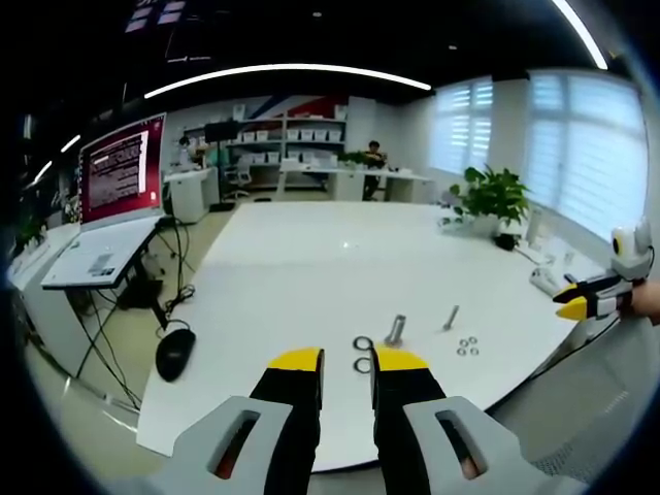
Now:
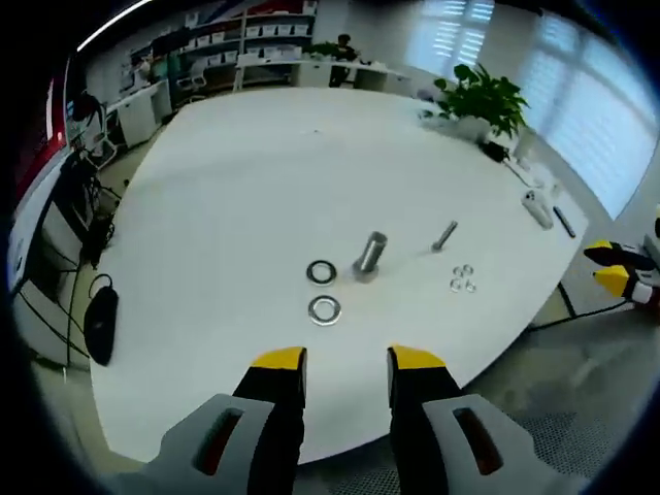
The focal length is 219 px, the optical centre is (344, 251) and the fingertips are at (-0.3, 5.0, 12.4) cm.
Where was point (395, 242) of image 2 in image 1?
[414, 323]
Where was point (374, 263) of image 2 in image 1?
[399, 336]
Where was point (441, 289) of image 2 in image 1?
[450, 355]
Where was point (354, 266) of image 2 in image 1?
[385, 340]
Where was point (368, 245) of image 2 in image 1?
[394, 325]
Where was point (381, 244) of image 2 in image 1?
[402, 322]
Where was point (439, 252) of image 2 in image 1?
[450, 330]
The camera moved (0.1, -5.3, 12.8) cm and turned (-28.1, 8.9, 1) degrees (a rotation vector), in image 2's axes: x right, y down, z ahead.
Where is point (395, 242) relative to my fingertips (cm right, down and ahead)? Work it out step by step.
Match in image 1: (414, 323)
Lens distortion: too large to triangulate
Depth by eye ≈ 31.2 cm
Right of the camera = (x - centre x) * depth / focal length = (395 - 344) * 31.2 / 219 = 7.3 cm
Down from the camera = (y - centre y) * depth / focal length = (242 - 251) * 31.2 / 219 = -1.3 cm
From the fingertips = (right, down, depth) - fingertips = (7.3, -1.3, 31.2) - (-0.3, 5.0, 12.4) = (7.6, -6.3, 18.8) cm
Is that point where the fingertips would close? no
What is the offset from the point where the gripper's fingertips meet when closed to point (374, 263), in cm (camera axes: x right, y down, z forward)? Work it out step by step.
Match in image 1: (399, 336)
Lens distortion: too large to triangulate
Depth by eye ≈ 24.7 cm
Right of the camera = (x - centre x) * depth / focal length = (374 - 344) * 24.7 / 219 = 3.4 cm
Down from the camera = (y - centre y) * depth / focal length = (263 - 251) * 24.7 / 219 = 1.4 cm
From the fingertips = (right, down, depth) - fingertips = (3.4, 1.4, 24.7) - (-0.3, 5.0, 12.4) = (3.7, -3.6, 12.3) cm
Is that point where the fingertips would close? no
